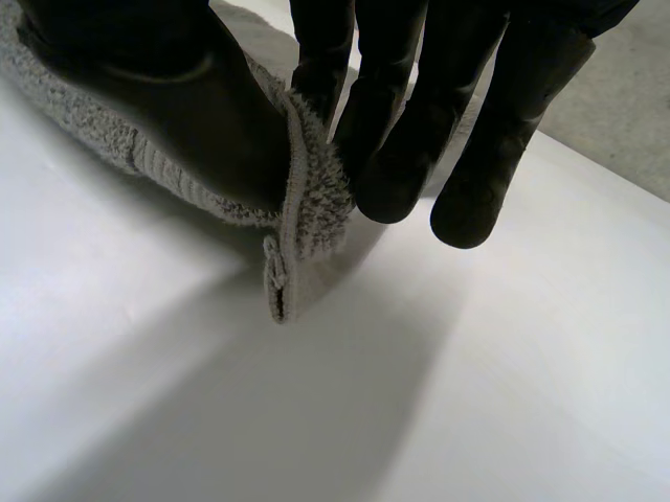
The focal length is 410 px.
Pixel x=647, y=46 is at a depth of 20.5 inches.
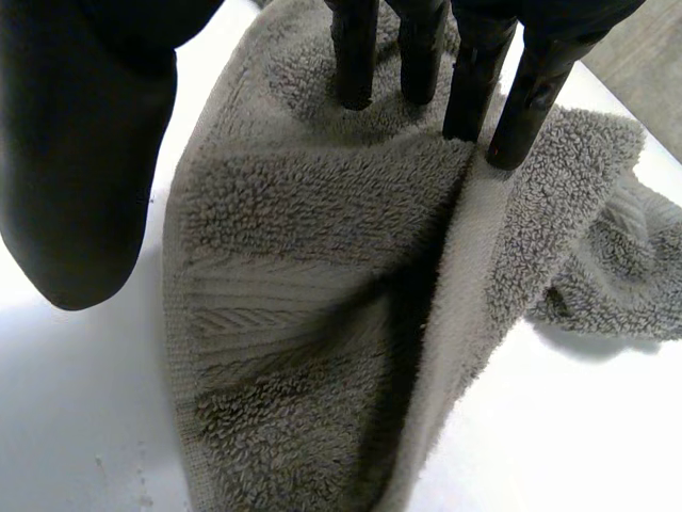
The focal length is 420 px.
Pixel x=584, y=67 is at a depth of 26.9 inches.
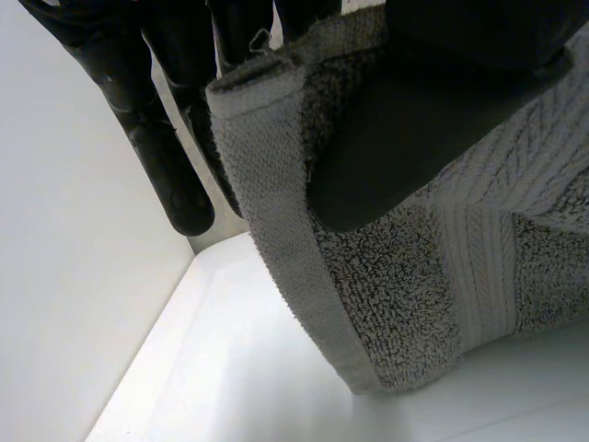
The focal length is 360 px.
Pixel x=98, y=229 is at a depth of 17.4 inches.
